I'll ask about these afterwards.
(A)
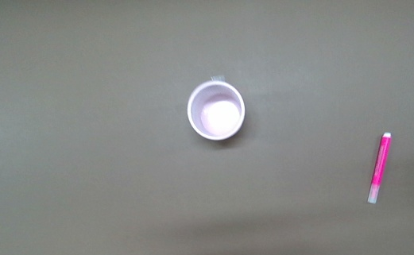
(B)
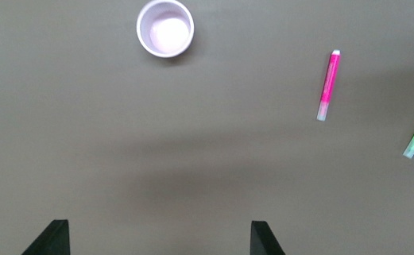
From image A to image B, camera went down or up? Down.
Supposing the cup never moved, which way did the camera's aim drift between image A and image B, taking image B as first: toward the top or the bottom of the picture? The top.
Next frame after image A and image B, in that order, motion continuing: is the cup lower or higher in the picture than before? Higher.
